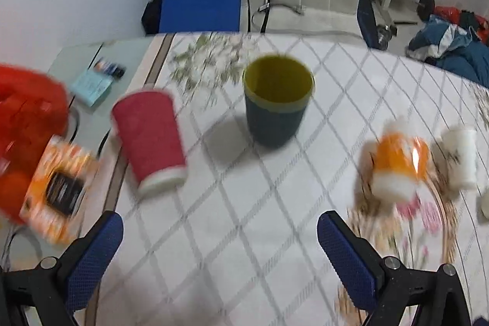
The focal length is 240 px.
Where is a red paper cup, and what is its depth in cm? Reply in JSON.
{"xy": [150, 136], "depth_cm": 25.2}
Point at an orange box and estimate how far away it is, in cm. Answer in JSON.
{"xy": [61, 185], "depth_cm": 25.5}
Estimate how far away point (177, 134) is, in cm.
27.1
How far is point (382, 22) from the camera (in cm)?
131.9
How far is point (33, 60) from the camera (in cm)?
40.0
